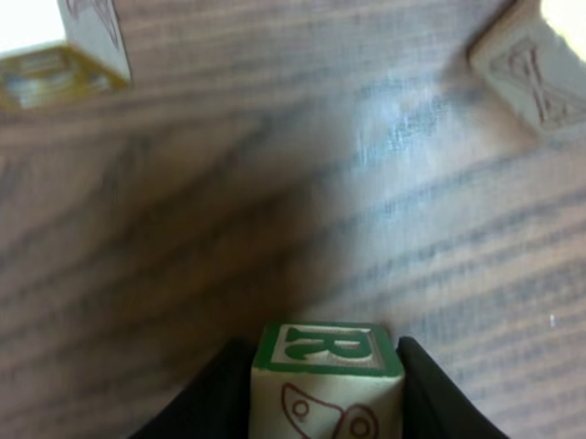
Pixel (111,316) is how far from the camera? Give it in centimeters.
10.4 centimeters

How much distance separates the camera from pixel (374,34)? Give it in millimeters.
98 millimeters

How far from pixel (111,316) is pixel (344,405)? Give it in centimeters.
6.5 centimeters

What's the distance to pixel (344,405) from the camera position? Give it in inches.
2.9 inches

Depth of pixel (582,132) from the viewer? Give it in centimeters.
8.4 centimeters

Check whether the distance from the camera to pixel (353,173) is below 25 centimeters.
yes

